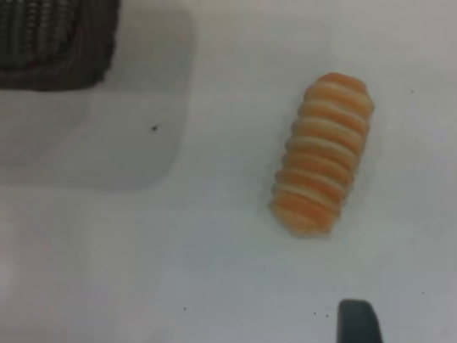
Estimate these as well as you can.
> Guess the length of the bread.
14.5 cm.
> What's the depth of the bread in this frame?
41.8 cm.
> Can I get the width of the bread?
6.2 cm.
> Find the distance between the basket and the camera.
46.9 cm.
